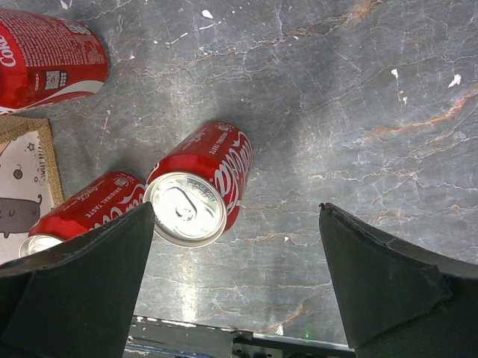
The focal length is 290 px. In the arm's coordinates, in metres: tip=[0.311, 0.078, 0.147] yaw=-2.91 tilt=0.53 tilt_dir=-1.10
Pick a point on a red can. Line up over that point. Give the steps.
Red can: at (116, 192)
Going straight down, the gripper lands at: (251, 160)
Error right in the image ≈ -0.125 m
Error up in the image ≈ -0.037 m
Image right, in the arm's axes = (cos(yaw), sin(yaw)) = (cos(-2.91), sin(-2.91)) = (-0.973, -0.230)
Image up, in the arm's axes = (-sin(yaw), cos(yaw)) = (0.230, -0.973)
Move = error right · image right + error up · image up = -0.125 · (-0.973, -0.230) + (-0.037) · (0.230, -0.973) = (0.113, 0.065) m
New position = tip + move = (0.311, 0.078) + (0.113, 0.065) = (0.424, 0.143) m
Length of the move = √(0.113² + 0.065²) = 0.130 m
Lined up already (within 0.02 m)? 0.130 ≥ 0.02, so no
